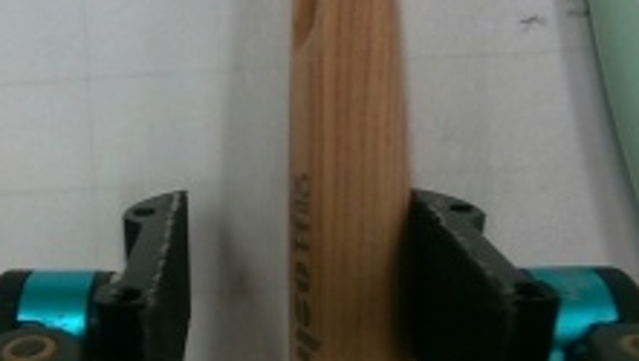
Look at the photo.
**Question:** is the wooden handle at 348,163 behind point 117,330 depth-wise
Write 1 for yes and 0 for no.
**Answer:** 1

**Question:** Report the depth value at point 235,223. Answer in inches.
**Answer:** 4.4 inches

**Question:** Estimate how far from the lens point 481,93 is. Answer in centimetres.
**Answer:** 11.5 centimetres

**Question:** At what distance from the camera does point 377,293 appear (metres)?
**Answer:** 0.093 metres

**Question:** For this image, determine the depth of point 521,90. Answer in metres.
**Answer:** 0.115 metres

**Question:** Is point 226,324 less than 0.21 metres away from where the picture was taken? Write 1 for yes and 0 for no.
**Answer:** 1

